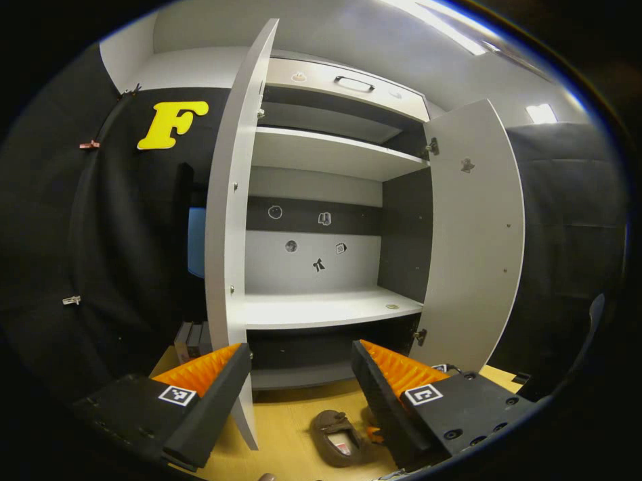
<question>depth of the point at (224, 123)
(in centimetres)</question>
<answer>Somewhere near 12.9 centimetres.</answer>
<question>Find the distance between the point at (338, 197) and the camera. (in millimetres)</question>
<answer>Close to 722 millimetres.</answer>
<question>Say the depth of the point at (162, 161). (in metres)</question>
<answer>0.640 metres or so.</answer>
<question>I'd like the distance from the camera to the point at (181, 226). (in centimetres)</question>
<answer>Roughly 70.9 centimetres from the viewpoint.</answer>
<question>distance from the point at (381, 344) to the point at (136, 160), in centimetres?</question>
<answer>121.2 centimetres</answer>
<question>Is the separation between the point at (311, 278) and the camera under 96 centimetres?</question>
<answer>yes</answer>
